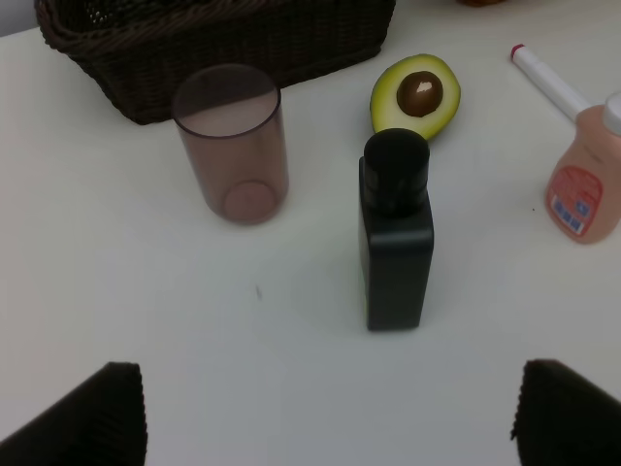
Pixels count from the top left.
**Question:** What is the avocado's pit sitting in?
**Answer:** The pit is sitting in the cut avocado half.

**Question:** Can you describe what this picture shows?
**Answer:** A white table holds a dark woven basket, a translucent brownish cup, half an avocado, a dark bottle, a pinkish-orange bottle and a white marker-like stick with a red end, with dark gripper tips at the bottom corners.

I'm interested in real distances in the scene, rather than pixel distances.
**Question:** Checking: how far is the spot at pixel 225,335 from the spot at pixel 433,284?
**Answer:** 14.3 cm

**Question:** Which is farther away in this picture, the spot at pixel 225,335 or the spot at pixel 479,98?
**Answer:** the spot at pixel 479,98

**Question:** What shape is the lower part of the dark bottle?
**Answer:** It is a rectangular box shape.

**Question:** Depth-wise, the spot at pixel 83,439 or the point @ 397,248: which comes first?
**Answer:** the spot at pixel 83,439

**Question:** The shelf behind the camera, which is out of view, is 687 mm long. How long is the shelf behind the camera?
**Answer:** The shelf is 687 mm long.

